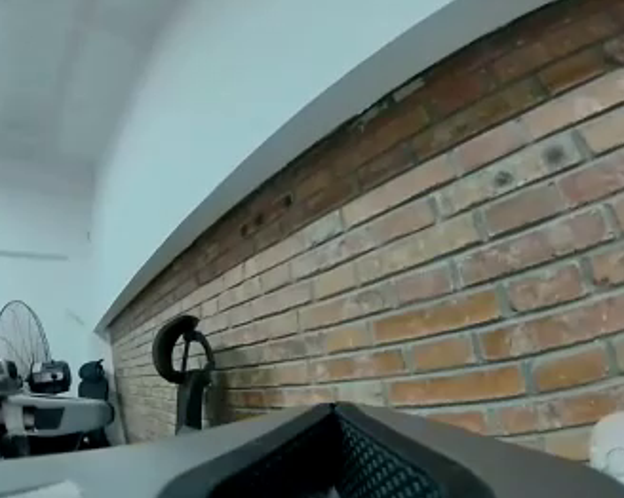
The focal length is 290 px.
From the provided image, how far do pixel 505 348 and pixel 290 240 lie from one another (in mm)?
505

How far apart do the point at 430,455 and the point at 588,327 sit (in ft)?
1.298

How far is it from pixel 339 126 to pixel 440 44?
276 mm

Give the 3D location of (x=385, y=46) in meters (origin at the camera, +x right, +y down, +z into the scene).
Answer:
(0.105, -0.313, 0.383)

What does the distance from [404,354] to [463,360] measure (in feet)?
0.340

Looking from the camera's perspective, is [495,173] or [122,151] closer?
[495,173]

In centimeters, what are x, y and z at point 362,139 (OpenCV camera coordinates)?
(10.1, -22.7, 56.8)

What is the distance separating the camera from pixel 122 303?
1.566m

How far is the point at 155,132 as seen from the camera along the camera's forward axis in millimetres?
1125

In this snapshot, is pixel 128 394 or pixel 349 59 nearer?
pixel 349 59

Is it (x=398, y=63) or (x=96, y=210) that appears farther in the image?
(x=96, y=210)

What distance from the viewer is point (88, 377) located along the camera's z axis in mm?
1884

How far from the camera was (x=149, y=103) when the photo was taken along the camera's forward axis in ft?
4.231

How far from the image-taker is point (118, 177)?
1606 mm

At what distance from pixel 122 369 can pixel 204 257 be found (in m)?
1.609

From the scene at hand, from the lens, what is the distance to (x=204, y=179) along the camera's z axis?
0.727m

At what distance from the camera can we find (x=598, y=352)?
0.258 m

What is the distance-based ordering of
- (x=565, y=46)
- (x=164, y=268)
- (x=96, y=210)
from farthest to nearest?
(x=96, y=210) → (x=164, y=268) → (x=565, y=46)

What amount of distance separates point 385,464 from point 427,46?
0.527 m

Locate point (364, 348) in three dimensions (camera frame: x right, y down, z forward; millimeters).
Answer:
(97, 190, 517)

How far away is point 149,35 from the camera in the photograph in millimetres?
1581

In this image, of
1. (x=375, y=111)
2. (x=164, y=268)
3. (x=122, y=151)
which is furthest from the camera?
(x=122, y=151)

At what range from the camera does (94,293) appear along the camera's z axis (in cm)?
206.9
